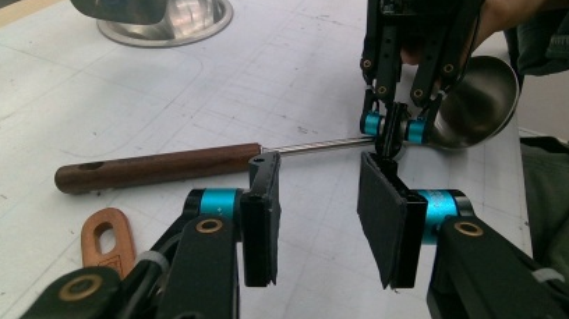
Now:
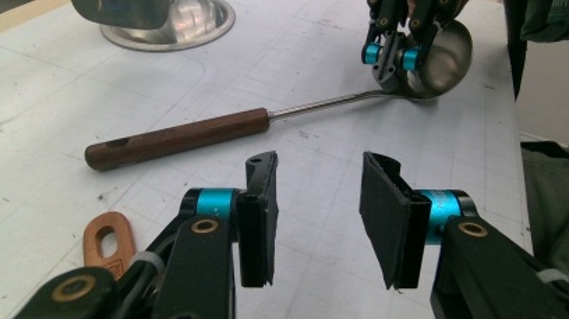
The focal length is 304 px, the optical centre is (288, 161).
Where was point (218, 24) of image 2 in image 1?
[216, 19]
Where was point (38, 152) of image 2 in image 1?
[35, 149]
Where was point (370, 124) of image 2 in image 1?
hidden
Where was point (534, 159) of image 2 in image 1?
[533, 154]
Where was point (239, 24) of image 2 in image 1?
[237, 19]
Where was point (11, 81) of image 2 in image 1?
[8, 78]
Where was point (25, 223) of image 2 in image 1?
[23, 220]
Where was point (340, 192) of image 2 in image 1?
[339, 188]
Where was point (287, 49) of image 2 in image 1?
[286, 44]
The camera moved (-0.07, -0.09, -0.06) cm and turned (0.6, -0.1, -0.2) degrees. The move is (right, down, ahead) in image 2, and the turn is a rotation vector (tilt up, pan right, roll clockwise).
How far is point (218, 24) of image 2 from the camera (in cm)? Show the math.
In image 1: (216, 19)
Lens distortion: small
Corrected for the turn = (216, 19) rotated by (-0.6, 0.1, 0.2) degrees = (217, 23)
Shift in x = 217 - 218 = -1 px, too small to triangulate
Estimated depth ≈ 33.9 cm
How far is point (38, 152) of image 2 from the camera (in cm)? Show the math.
In image 1: (35, 149)
Lens distortion: small
Corrected for the turn = (35, 149) rotated by (-0.6, 0.1, 0.2) degrees = (36, 151)
Shift in x = 36 - 38 = -2 px, too small to triangulate
Estimated depth ≈ 21.1 cm
